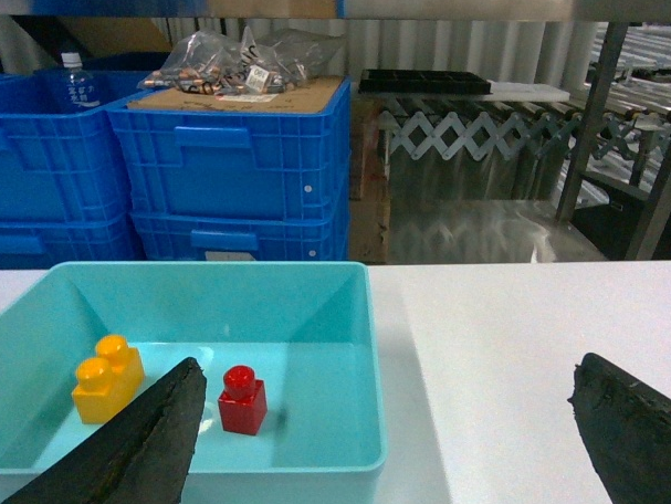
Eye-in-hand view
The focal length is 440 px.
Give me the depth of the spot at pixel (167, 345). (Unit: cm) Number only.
48.4

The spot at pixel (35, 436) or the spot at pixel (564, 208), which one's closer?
spot at pixel (35, 436)

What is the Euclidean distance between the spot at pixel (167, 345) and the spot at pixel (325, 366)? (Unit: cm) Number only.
17.5

